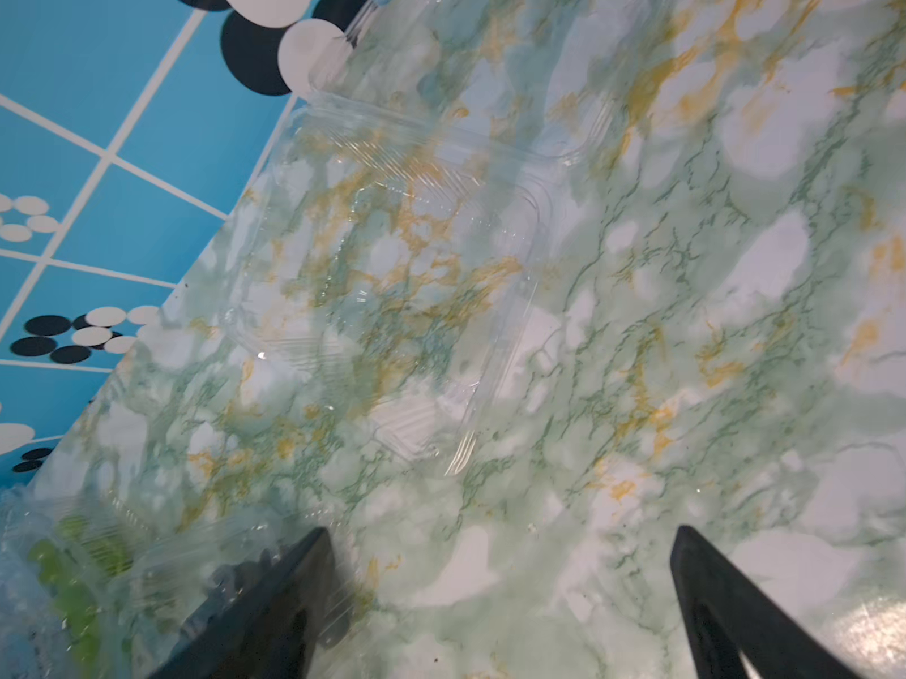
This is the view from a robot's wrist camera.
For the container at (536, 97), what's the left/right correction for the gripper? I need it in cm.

Measured left/right from the fingertips, the container at (536, 97) sits 2.3 cm right.

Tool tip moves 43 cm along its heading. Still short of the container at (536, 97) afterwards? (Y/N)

N

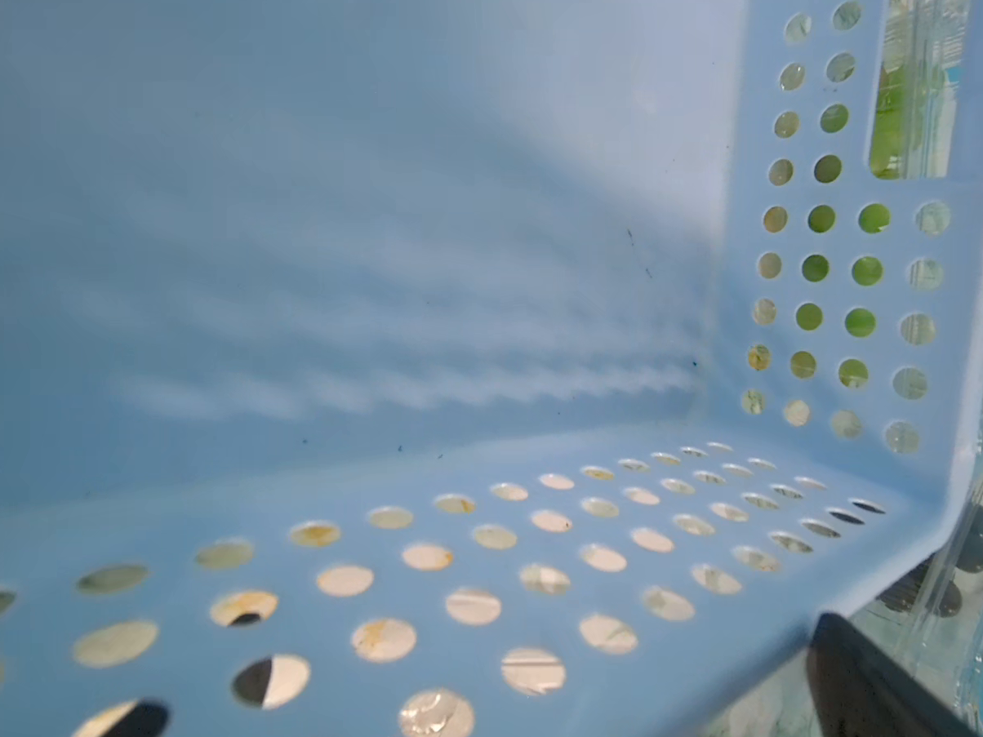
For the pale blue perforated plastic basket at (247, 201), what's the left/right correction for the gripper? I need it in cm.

Measured left/right from the fingertips, the pale blue perforated plastic basket at (247, 201) sits 5.5 cm left.

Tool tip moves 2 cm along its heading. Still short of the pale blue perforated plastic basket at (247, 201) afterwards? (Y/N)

Y

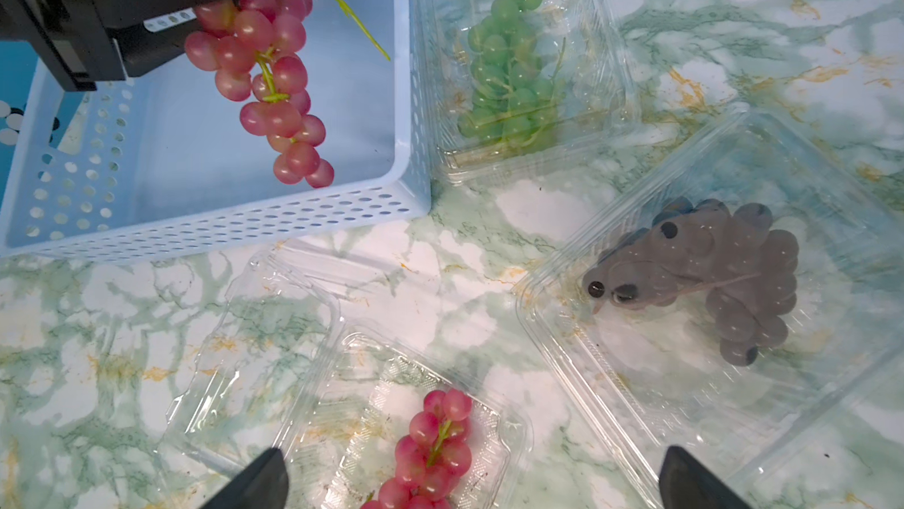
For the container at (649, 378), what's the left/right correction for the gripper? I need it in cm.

Measured left/right from the fingertips, the container at (649, 378) sits 11.7 cm right.

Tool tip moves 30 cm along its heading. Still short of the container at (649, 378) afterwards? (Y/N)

N

